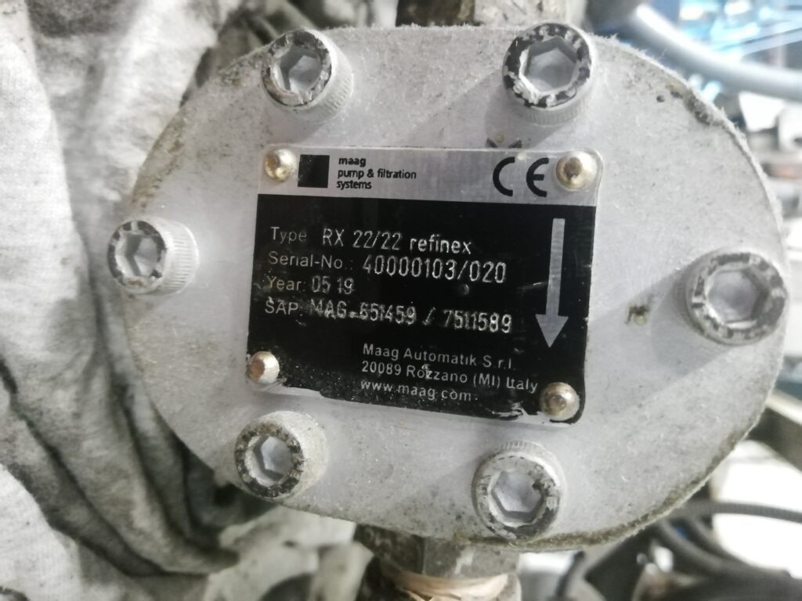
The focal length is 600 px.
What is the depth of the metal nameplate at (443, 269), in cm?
13.9
